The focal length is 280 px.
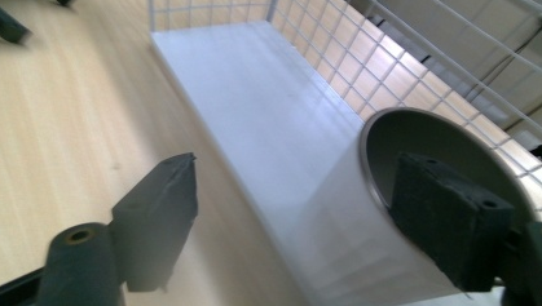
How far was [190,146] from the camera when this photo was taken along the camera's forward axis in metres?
0.240

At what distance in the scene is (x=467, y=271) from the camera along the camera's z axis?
0.068 metres

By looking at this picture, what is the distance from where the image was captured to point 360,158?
0.396ft

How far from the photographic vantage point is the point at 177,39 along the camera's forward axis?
30.1cm

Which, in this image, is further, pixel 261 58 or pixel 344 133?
pixel 261 58

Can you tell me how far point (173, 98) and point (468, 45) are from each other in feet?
5.809

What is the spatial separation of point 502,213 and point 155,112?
0.820ft

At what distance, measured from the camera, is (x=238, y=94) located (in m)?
0.273

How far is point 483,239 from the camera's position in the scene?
65 mm

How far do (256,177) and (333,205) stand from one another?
8.9cm

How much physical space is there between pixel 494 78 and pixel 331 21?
4.897 ft

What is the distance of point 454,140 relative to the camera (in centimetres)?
15.5

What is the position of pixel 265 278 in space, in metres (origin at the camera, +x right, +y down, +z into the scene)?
(-0.004, 0.086, 0.193)

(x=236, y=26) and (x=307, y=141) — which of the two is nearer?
(x=307, y=141)

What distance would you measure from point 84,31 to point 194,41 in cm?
11.4

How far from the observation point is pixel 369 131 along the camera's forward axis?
0.435 ft

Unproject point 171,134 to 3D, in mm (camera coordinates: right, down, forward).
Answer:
(-86, -16, 243)

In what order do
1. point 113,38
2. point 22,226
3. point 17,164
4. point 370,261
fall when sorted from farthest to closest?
point 113,38 > point 17,164 > point 22,226 > point 370,261

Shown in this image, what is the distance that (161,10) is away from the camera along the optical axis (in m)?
0.289

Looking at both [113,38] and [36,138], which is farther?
[113,38]

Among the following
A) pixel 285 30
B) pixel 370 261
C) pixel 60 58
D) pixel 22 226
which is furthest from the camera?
pixel 285 30

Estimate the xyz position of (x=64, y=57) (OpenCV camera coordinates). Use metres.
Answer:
(-0.198, -0.091, 0.265)

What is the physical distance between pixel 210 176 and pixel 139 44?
18.2 centimetres
